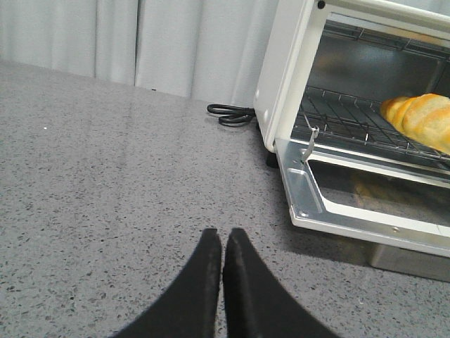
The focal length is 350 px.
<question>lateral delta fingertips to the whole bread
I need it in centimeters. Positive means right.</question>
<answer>21.4</answer>
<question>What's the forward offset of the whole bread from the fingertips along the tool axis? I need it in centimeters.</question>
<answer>26.6</answer>
